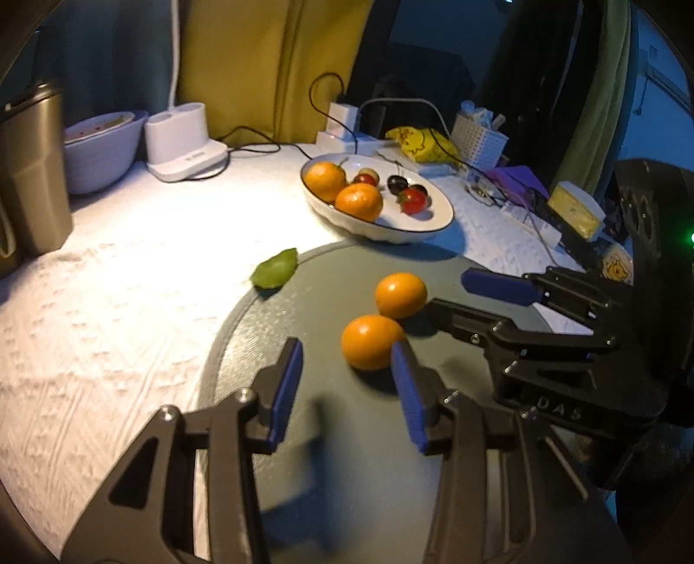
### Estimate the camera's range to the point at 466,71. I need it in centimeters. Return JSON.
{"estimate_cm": 52.3}

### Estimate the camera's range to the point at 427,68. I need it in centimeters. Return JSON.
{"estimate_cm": 46.1}

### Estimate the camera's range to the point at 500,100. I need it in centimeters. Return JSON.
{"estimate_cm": 69.3}

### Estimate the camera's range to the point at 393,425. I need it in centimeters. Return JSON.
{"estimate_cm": 13.2}

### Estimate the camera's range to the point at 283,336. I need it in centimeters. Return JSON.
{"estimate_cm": 15.8}

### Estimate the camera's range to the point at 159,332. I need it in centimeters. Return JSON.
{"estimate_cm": 13.6}

